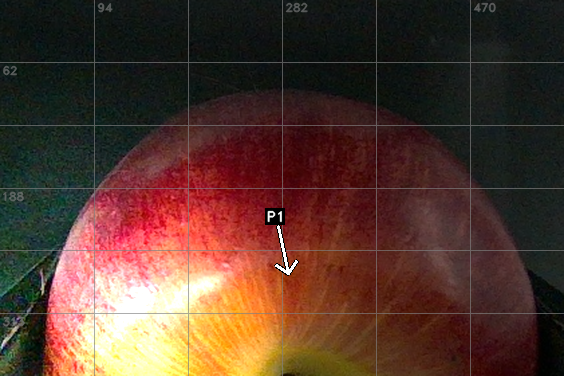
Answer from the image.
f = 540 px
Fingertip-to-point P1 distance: 4.0 centimetres.
